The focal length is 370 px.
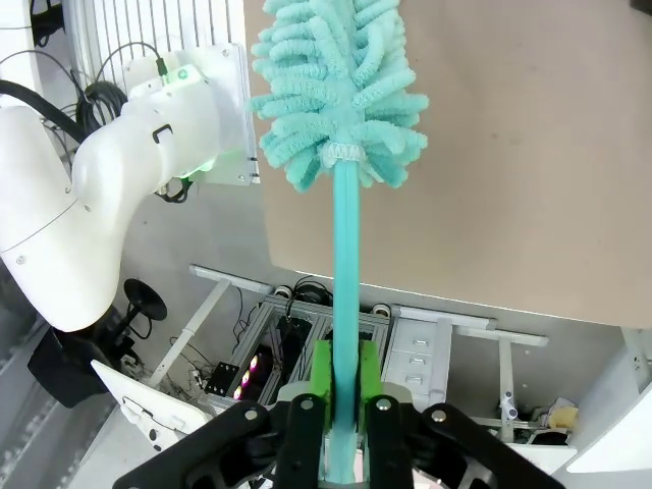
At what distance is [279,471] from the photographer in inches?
3.04

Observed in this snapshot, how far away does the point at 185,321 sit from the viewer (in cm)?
213.3

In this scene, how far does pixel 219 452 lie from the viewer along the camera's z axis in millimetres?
83

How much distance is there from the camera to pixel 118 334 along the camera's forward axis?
2.025 metres

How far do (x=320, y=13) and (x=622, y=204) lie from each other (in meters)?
0.369

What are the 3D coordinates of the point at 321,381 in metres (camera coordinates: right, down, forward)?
(0.001, 0.042, 0.118)

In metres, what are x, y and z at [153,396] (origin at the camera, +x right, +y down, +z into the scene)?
(-0.577, 0.497, 1.162)

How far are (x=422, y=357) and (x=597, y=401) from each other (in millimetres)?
951

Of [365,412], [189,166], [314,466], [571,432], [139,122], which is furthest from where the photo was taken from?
[571,432]

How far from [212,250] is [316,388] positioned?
5.308 feet

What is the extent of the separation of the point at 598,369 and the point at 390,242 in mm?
1526

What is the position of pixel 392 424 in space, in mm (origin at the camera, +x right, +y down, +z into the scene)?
(21, 48, 97)

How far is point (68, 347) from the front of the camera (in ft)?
5.323

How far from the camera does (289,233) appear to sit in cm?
50.1

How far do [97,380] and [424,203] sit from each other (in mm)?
1978

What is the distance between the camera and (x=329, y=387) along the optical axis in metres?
0.116

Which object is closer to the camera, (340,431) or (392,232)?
(340,431)

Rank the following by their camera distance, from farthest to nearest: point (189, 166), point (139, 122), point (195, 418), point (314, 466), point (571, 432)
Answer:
point (571, 432)
point (195, 418)
point (189, 166)
point (139, 122)
point (314, 466)

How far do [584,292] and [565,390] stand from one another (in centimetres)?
147.1

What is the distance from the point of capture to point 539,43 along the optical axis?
0.825 feet

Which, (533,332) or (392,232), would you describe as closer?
(392,232)

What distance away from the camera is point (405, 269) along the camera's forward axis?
465 mm

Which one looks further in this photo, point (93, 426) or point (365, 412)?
point (93, 426)
